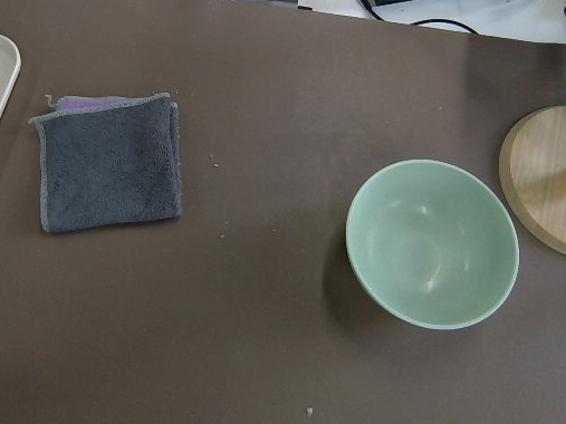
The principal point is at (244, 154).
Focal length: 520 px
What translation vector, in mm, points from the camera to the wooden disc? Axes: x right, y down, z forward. [292, -14, 486]
